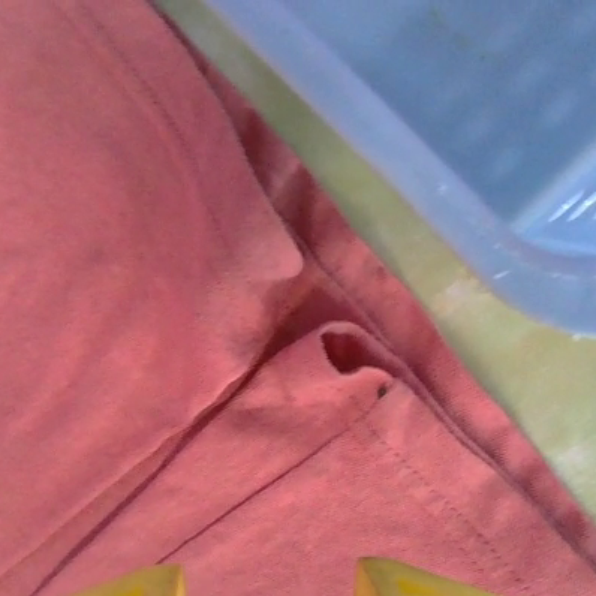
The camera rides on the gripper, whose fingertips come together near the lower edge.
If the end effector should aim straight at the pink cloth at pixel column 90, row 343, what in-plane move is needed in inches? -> 2.1 inches to the left and 0.1 inches up
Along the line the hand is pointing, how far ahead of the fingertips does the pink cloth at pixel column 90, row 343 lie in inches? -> roughly 3.7 inches
